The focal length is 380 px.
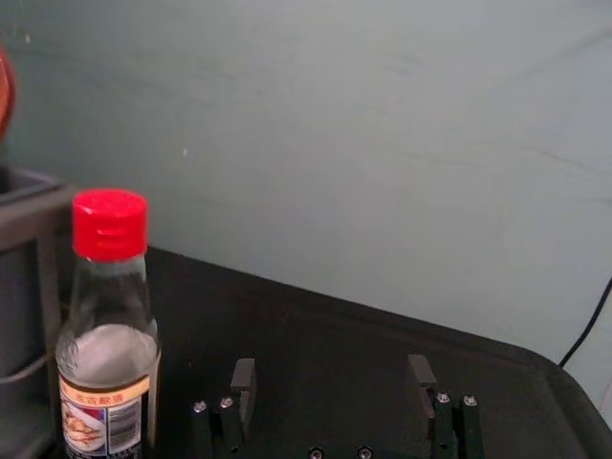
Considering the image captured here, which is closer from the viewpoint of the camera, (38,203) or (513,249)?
(38,203)

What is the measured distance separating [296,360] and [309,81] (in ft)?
1.558

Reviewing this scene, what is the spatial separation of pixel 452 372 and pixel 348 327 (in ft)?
0.366

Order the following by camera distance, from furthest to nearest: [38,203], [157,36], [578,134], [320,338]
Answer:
[157,36], [578,134], [320,338], [38,203]

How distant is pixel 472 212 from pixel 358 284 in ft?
0.844

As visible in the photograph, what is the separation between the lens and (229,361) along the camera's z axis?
323 millimetres

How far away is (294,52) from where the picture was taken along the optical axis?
0.624 m

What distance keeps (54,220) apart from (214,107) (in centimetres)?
55.4

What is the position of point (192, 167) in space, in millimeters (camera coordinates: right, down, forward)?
(-219, -122, 733)

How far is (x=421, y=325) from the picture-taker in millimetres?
427

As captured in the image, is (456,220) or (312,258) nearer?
(456,220)

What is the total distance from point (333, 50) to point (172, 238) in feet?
1.610

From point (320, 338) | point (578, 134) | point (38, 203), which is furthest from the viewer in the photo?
point (578, 134)

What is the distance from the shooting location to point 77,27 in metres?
0.667

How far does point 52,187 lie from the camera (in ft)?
0.584

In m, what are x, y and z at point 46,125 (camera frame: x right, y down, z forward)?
(-0.519, -0.210, 0.748)

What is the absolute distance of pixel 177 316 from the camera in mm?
358

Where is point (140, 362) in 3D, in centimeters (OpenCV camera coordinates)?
(-8.7, 7.0, 19.6)

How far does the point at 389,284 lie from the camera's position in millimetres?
754

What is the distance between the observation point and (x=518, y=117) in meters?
0.601

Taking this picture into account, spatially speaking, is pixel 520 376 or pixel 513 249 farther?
pixel 513 249

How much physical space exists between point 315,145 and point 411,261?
28.8 cm

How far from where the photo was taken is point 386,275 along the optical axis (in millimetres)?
749
